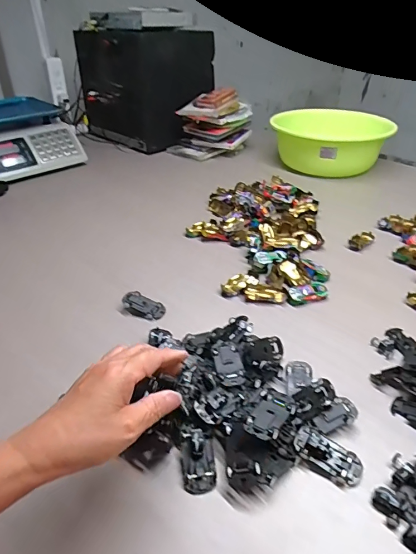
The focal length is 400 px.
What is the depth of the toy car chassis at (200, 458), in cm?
38.4
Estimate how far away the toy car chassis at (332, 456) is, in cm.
38.9
